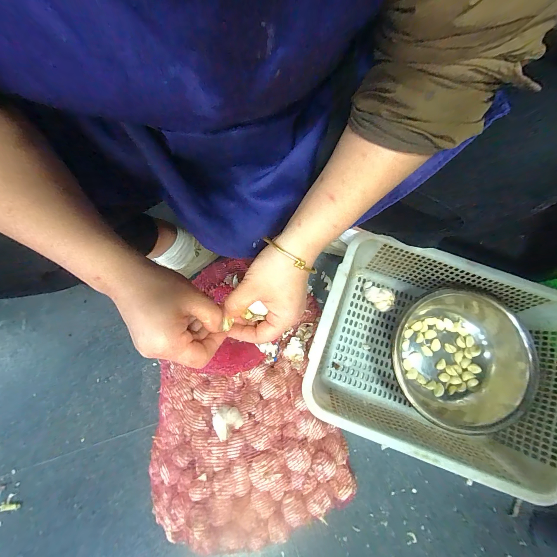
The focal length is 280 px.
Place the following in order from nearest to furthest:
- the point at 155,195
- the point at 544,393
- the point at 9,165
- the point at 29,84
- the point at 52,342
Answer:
the point at 29,84, the point at 9,165, the point at 155,195, the point at 544,393, the point at 52,342

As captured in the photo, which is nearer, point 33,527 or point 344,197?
point 344,197

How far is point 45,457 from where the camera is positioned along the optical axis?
0.594 meters

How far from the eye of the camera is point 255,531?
50.1 centimetres

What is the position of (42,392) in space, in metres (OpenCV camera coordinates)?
(-0.538, 0.260, 0.629)

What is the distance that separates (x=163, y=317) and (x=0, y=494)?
721 mm

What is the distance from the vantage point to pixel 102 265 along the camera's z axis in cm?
23.7

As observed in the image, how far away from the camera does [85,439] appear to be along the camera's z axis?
0.604 meters

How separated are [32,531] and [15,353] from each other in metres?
0.366

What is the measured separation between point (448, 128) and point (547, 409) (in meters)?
0.599

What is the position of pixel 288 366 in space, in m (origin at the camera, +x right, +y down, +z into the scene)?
(0.022, 0.186, 0.581)

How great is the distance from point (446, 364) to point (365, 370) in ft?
0.603

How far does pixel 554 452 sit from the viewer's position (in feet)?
1.600

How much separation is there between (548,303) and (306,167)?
587mm

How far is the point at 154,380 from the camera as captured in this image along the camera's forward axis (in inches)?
24.84

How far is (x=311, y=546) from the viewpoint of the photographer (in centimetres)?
56.0

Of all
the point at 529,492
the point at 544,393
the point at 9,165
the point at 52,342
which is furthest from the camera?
the point at 52,342

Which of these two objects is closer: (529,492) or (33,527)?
(529,492)

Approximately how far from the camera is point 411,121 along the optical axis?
22.8cm

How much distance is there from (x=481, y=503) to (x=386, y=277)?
1.658 feet

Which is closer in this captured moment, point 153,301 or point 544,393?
point 153,301

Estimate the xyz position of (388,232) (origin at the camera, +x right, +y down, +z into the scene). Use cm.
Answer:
(20.4, -8.4, 51.0)

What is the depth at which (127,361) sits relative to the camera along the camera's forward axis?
2.116 feet
